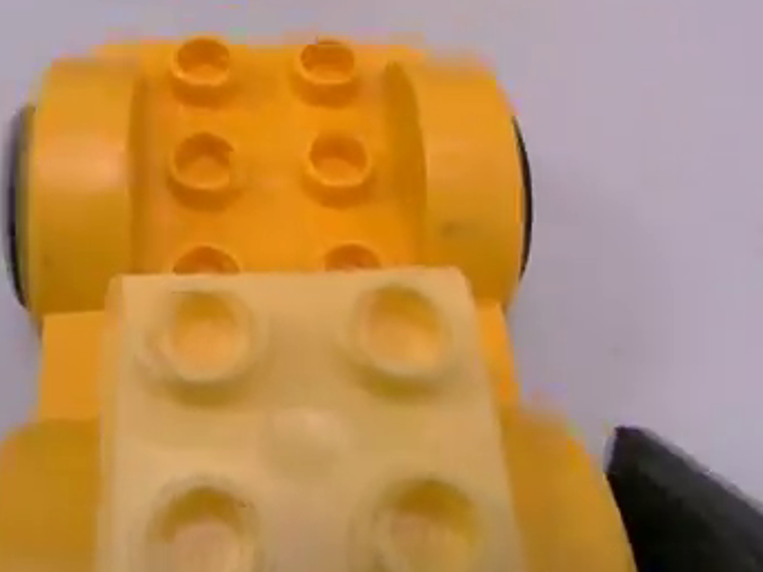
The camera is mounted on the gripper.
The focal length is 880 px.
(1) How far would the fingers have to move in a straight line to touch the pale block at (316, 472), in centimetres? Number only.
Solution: 3.0
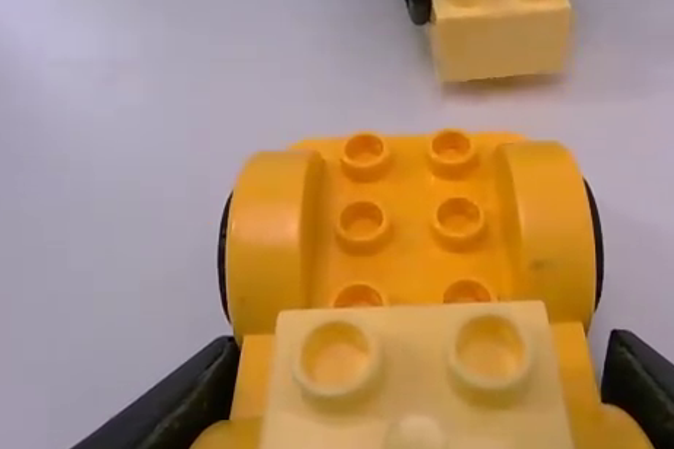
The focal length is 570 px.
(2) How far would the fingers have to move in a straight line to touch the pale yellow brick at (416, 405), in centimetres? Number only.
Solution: 3.4
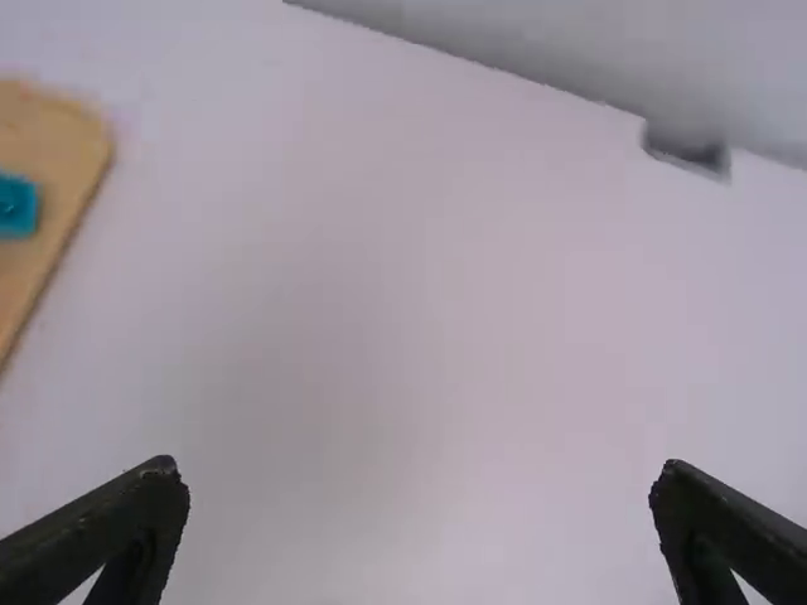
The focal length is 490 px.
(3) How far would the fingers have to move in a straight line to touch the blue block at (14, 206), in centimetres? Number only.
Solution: 30.2
